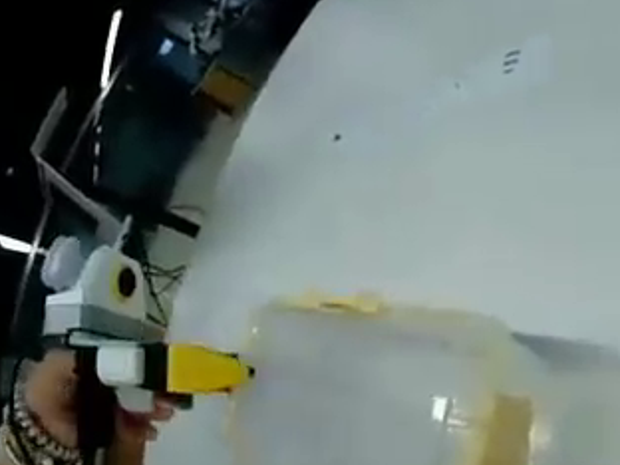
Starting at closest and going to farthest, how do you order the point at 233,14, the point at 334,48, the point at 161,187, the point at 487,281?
the point at 487,281
the point at 334,48
the point at 233,14
the point at 161,187

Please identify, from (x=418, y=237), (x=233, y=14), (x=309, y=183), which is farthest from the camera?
(x=233, y=14)

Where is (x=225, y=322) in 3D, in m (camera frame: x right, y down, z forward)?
(-0.107, 0.105, 0.507)

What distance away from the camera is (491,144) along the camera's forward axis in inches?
9.60

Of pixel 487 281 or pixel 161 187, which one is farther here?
pixel 161 187

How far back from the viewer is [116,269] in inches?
11.65

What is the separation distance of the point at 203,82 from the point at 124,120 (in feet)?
4.202

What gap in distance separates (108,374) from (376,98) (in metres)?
0.341

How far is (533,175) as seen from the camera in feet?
0.670

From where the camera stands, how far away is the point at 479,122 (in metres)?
0.262

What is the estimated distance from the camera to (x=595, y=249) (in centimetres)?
15.6

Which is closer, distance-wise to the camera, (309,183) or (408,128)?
(408,128)

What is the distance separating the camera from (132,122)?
5.270m

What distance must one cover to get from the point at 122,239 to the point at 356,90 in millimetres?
548

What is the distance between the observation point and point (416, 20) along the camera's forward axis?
1.433 ft

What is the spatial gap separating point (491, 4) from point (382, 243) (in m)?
0.248

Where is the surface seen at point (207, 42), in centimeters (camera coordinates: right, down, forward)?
(-148.9, -247.3, 504.6)

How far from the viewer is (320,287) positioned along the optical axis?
1.119 feet

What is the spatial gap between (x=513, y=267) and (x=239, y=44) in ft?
18.263

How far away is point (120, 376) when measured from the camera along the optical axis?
0.217 meters

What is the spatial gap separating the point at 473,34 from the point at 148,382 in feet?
1.170

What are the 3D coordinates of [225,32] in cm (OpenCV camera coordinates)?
(-125.4, -257.0, 498.3)

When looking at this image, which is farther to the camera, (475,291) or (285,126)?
(285,126)
